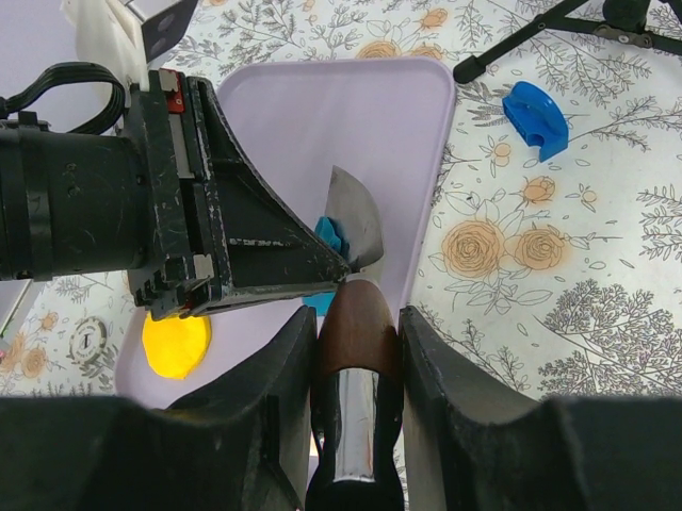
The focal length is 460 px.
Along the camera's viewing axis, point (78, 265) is 179mm out.
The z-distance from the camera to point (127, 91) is 195mm.
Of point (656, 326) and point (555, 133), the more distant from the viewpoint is point (555, 133).
